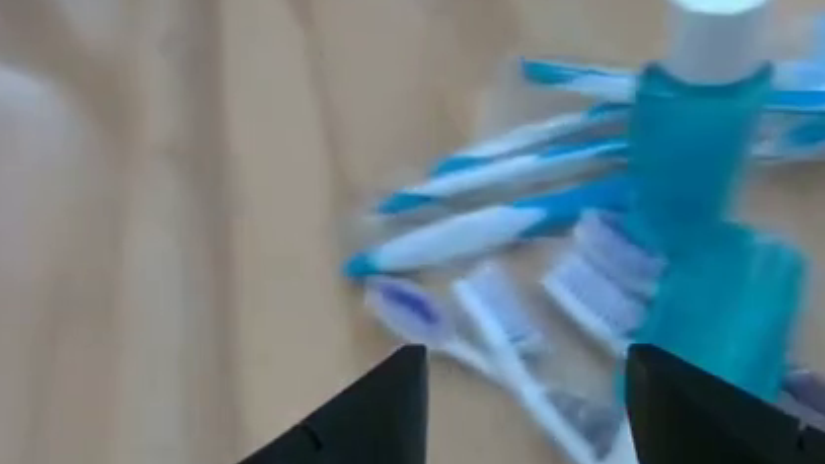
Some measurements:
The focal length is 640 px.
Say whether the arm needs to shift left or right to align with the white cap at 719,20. right
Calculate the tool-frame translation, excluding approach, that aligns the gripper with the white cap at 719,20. right: 4.5 cm and up: 5.6 cm
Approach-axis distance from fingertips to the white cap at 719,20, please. 5.3 cm
